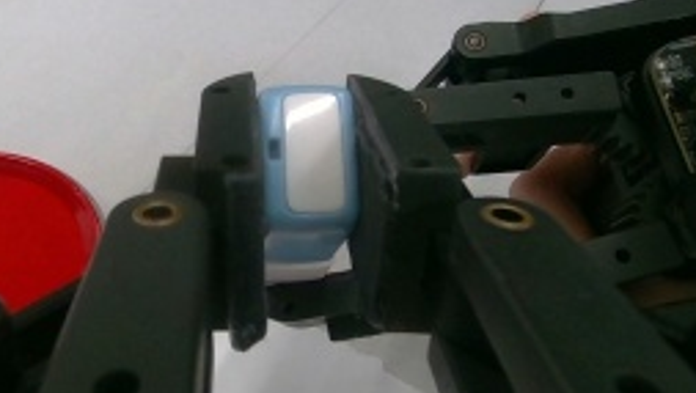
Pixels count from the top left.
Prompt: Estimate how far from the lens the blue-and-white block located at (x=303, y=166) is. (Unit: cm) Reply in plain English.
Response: Approximately 10.3 cm.

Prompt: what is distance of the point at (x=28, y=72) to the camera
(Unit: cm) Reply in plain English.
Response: 22.5 cm or so.

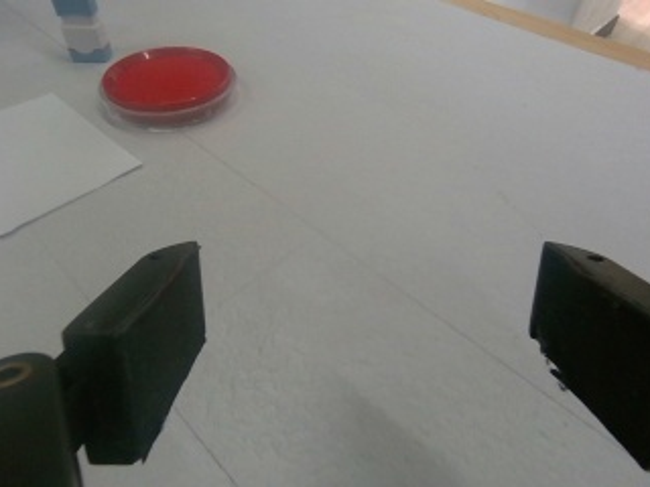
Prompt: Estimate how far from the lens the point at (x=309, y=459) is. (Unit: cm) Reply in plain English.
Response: Approximately 13.5 cm.

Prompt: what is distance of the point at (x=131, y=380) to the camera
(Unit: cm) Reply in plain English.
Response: 6.5 cm or so.

